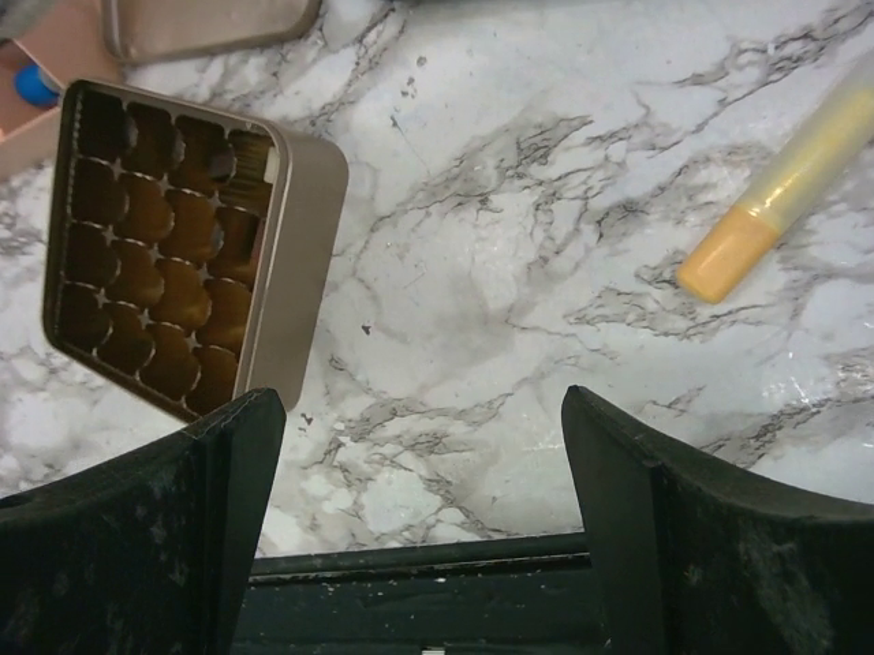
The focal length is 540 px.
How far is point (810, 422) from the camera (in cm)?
24.0
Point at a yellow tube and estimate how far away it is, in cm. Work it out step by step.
Position in the image: (826, 142)
Opposite edges: (766, 167), (810, 206)
Size in pixels = sqrt((810 - 766)**2 + (206 - 167)**2) = 59 px
True size ~ 2.4 cm
Distance from the camera = focal length * true size / size in pixels = 540 * 2.4 / 59 = 22.0 cm
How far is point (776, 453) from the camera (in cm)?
24.7
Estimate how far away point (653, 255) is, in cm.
26.0
